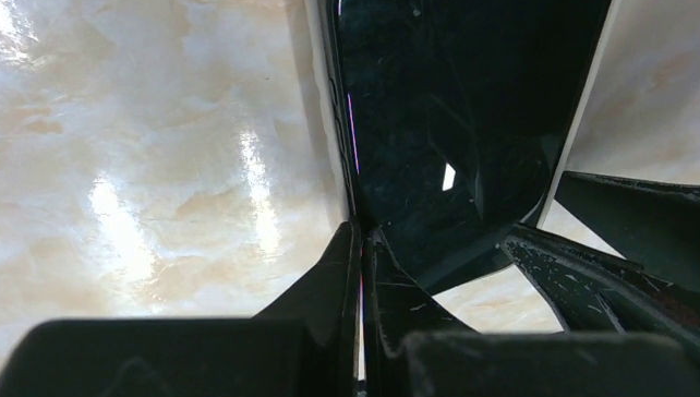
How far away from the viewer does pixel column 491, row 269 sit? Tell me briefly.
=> That's 18.7 cm.
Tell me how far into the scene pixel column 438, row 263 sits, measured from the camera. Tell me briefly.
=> It's about 17.4 cm away.
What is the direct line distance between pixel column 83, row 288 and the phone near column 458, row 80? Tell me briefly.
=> ~14.1 cm
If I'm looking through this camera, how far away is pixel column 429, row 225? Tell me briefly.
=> Pixel column 429, row 225 sits about 15.7 cm away.
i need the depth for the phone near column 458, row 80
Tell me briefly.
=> Close to 11.9 cm.
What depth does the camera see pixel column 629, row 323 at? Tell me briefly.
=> That's 13.0 cm.
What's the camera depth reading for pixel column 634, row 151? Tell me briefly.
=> Approximately 18.0 cm.
